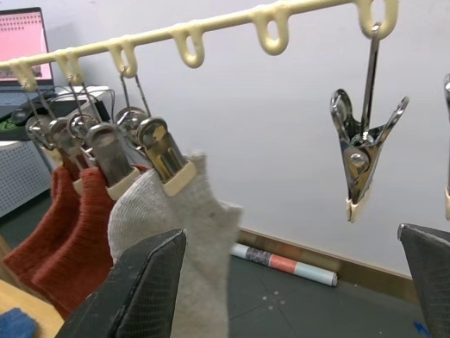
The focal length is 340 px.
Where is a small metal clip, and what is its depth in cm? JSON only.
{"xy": [164, 153], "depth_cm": 18.7}
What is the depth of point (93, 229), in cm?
19.0
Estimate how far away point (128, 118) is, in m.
0.178
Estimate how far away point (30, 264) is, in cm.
19.2
